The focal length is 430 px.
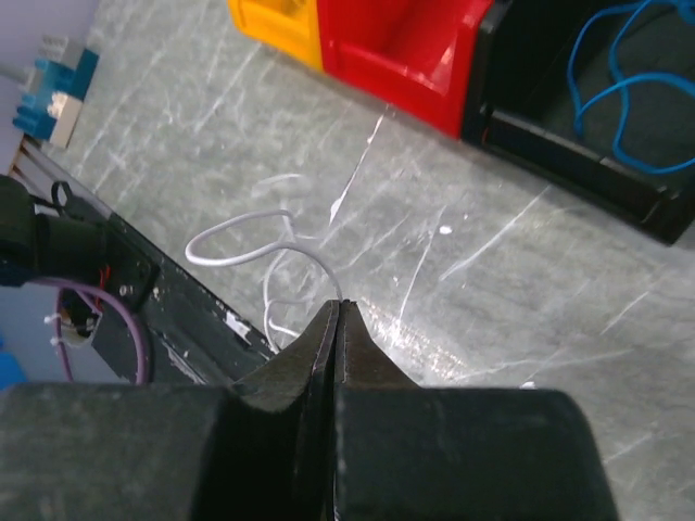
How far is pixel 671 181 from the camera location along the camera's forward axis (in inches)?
7.15

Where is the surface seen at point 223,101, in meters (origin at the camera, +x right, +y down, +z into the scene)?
(-0.127, -0.150, 0.405)

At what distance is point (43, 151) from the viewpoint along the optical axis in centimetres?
57.9

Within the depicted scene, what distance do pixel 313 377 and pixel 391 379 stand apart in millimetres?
15

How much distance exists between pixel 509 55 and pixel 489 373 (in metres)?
0.173

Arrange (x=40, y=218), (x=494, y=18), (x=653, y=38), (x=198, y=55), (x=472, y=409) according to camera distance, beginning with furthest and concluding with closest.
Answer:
(x=198, y=55) → (x=40, y=218) → (x=653, y=38) → (x=494, y=18) → (x=472, y=409)

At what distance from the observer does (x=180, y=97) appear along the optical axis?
1.448ft

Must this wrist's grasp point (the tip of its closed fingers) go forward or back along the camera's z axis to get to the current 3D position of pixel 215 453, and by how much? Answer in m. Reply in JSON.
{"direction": "back", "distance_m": 0.116}

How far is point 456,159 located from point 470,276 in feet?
0.256

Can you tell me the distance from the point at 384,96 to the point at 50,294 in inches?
18.44

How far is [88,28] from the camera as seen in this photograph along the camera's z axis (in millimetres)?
572

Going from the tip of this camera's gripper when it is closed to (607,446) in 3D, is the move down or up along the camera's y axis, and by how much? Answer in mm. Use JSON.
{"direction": "down", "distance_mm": 77}

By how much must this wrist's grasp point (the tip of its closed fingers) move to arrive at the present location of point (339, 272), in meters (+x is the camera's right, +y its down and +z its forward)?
(-0.007, -0.008, 0.161)

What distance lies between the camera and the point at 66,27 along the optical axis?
579 millimetres

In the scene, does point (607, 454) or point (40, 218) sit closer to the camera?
point (607, 454)

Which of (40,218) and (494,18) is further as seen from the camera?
(40,218)

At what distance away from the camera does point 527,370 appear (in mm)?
238

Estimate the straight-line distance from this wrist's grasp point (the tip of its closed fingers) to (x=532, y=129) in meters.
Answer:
0.140

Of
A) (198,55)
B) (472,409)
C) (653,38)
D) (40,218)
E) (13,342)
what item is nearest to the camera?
(472,409)

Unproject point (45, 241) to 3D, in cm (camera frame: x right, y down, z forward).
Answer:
(-28.8, -1.6, 39.1)

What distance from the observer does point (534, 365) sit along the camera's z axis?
0.775ft

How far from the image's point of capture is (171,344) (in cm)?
38.4

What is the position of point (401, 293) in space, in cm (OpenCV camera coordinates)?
(3.0, 2.3, 28.3)

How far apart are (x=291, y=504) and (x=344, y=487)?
0.041 m

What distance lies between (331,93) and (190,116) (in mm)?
172

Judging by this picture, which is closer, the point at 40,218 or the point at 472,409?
the point at 472,409

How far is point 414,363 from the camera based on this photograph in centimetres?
27.1
